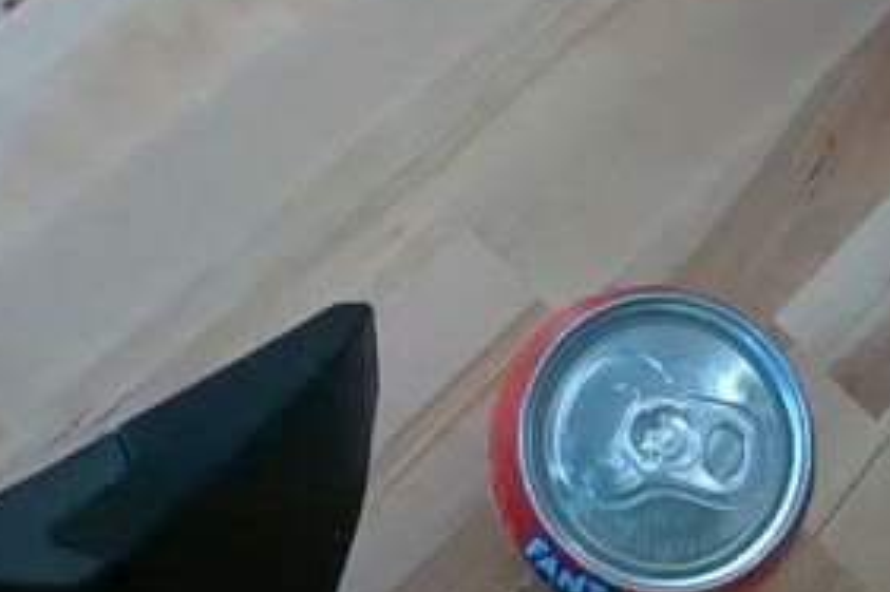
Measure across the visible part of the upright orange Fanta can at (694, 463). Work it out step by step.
Physical size ≈ 6.0 cm
Opposite edges: (492, 423), (812, 487)
Size in the image = sqrt((812 - 492)^2 + (487 - 423)^2) = 326 px
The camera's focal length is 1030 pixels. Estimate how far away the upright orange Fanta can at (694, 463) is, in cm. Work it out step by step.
Depth = focal length * physical size / size in the image = 1030 * 6.0 / 326 = 19.0 cm
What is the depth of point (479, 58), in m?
0.345
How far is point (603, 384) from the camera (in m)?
0.190
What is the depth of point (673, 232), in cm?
33.0
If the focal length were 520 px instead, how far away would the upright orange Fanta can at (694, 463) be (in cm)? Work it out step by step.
Depth = focal length * physical size / size in the image = 520 * 6.0 / 326 = 9.6 cm
